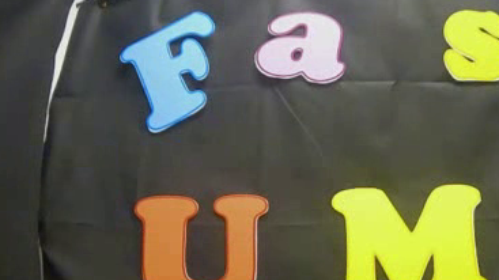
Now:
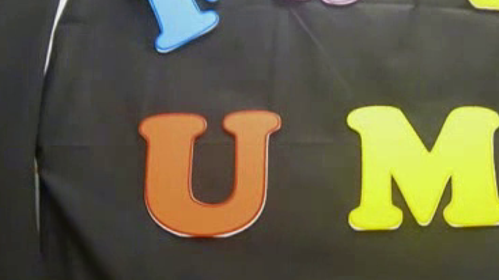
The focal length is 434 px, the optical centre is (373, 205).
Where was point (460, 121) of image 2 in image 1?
[441, 200]
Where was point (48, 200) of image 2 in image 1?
[51, 273]
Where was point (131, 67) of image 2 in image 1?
[125, 146]
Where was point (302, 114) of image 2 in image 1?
[289, 197]
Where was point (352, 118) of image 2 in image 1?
[337, 201]
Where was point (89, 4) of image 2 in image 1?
[81, 78]
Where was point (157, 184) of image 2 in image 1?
[153, 263]
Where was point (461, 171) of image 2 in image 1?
[442, 250]
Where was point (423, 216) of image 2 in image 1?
out of view
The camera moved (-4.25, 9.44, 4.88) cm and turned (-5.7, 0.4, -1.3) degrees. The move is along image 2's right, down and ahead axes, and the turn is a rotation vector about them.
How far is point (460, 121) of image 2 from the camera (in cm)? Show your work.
Same point in image 1: (441, 200)
Lens distortion: too large to triangulate
Estimated depth ≈ 89.2 cm
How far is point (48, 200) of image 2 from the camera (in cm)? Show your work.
Same point in image 1: (51, 273)
Lens distortion: too large to triangulate
Estimated depth ≈ 77.4 cm
